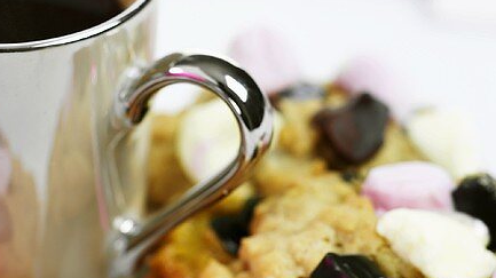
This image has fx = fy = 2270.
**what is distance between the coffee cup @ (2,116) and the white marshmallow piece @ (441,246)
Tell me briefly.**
Estimated: 0.078m.

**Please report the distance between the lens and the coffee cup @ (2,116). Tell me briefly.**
Its depth is about 0.387m.

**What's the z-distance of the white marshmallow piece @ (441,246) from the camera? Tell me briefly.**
About 0.389m.

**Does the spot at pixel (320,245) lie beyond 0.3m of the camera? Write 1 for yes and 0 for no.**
1

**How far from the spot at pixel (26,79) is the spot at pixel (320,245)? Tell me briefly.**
0.060m or so.

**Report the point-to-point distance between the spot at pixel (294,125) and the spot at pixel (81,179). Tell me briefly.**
I get 0.051m.

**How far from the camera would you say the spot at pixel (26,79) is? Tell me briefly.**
About 0.384m from the camera.

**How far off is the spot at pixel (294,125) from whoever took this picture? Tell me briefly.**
Depth: 0.434m.

